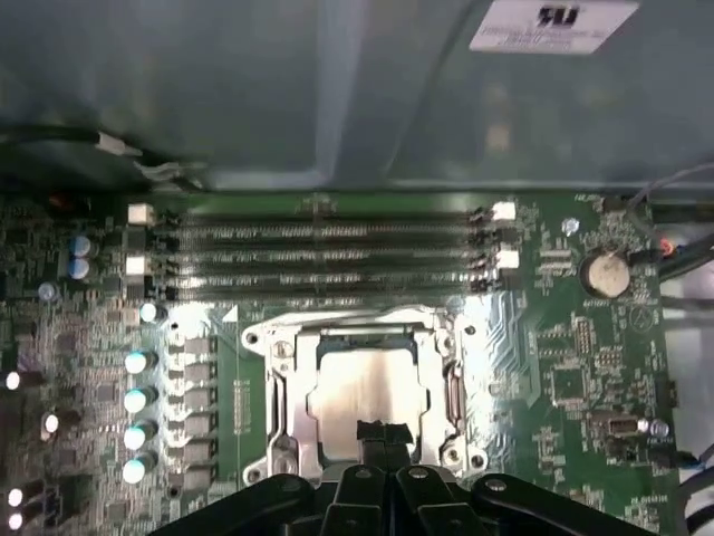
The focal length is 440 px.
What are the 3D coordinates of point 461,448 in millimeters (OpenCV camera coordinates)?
(45, 74, 187)

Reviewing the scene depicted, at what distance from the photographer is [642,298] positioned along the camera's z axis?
0.21 m

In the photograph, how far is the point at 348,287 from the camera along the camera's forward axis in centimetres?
19.3

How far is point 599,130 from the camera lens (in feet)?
0.48

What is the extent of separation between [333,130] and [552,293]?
129 mm

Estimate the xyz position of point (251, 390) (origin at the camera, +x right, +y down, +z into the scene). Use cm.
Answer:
(-4.4, 4.9, 18.5)

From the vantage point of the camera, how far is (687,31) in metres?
0.10

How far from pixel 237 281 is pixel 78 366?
0.238ft

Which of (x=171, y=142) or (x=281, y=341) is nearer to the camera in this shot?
(x=171, y=142)

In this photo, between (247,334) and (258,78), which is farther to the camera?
(247,334)

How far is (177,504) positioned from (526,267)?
182mm

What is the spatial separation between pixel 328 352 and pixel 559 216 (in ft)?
0.42

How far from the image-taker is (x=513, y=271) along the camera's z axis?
0.19m

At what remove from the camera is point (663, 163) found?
0.596 feet

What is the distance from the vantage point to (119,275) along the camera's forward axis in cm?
18.5

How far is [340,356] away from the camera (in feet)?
0.60

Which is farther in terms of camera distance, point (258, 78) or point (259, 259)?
point (259, 259)
